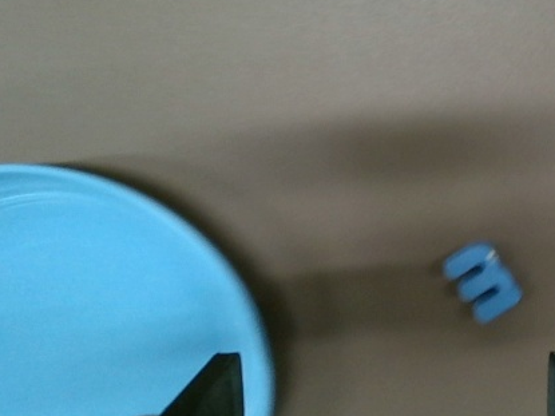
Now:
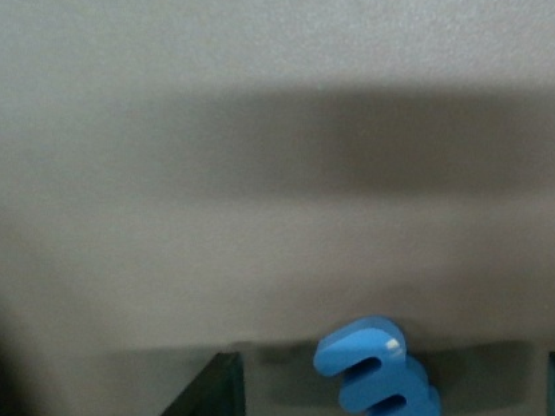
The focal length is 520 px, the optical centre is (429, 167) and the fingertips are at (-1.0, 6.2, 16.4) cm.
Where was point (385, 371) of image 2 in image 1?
[486, 273]
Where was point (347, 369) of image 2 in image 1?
[463, 274]
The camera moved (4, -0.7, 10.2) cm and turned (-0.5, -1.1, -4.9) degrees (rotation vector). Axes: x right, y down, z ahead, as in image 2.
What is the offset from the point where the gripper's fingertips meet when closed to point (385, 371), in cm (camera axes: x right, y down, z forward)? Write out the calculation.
Same point in image 1: (486, 273)
Lens distortion: small
Without the rotation = (486, 273) rotated by (0.5, 1.1, 4.9) degrees = (487, 273)
Shift in x = 487 − 385 = 102 px
Pixels from centre = 487 − 429 = 58 px
Depth = (focal length × move right − pixels from centre × move ahead) ÷ shift = (520 × 4 − 58 × 10.2) ÷ 102 = (2080 − 591.6) ÷ 102 = 1488.4 ÷ 102 = 14.6 cm
Right of the camera = (x − centre x) × depth ÷ focal length = (385 − 429) × 14.6 ÷ 520 = -1.2 cm
Down from the camera = (y − centre y) × depth ÷ focal length = (371 − 167) × 14.6 ÷ 520 = 5.7 cm
Offset = (right, down, depth) − fingertips = (-1.2, 5.7, 14.6) − (-1.0, 6.2, 16.4) = (-0.2, -0.5, -1.8) cm
Between the fingers? yes
